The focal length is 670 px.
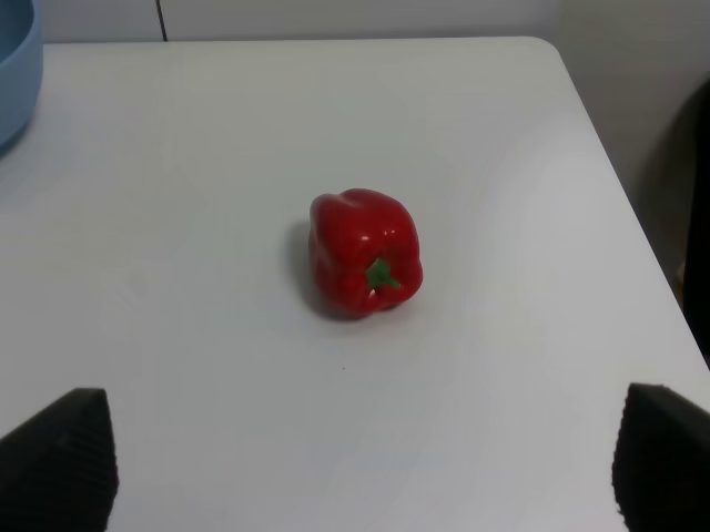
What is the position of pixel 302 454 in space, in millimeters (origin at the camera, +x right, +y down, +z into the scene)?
(-29, 108, 391)

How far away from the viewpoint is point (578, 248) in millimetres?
503

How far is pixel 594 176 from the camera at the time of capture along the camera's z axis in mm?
553

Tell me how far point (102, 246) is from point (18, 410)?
131 millimetres

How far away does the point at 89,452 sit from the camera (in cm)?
10.7

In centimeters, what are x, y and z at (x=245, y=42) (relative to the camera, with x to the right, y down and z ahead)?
(-10.3, -22.0, 65.1)

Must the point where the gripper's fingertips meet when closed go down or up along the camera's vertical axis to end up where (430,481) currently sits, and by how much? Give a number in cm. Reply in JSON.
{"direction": "down", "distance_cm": 9.0}

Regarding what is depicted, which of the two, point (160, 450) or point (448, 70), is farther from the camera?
point (448, 70)

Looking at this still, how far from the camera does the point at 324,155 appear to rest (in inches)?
21.83

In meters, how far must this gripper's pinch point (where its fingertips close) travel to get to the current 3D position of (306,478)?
0.278

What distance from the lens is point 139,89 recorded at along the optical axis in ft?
1.960

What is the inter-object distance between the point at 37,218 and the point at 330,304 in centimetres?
22.7

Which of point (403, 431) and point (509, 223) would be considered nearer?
point (403, 431)

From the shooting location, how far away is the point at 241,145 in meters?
0.557

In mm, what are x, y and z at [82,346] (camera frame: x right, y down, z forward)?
(-173, 49, 431)

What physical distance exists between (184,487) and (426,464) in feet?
0.452

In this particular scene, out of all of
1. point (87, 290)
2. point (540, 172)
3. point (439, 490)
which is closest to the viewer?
point (439, 490)

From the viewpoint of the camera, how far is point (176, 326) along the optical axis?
443 millimetres

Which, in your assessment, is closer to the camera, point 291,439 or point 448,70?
point 291,439

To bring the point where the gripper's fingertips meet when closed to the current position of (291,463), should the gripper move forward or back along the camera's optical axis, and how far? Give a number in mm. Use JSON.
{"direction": "forward", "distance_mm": 268}

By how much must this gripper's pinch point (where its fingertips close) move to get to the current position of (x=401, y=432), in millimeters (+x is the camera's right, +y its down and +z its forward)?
(25, 67, 282)

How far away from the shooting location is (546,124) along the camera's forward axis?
1.946ft

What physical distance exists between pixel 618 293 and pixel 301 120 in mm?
295

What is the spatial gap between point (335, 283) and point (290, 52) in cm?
30.8

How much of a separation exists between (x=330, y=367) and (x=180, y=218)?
6.68 inches

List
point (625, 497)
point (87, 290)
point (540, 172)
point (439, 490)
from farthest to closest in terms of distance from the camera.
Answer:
point (540, 172) > point (87, 290) > point (439, 490) > point (625, 497)

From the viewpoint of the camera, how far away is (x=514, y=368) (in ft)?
1.423
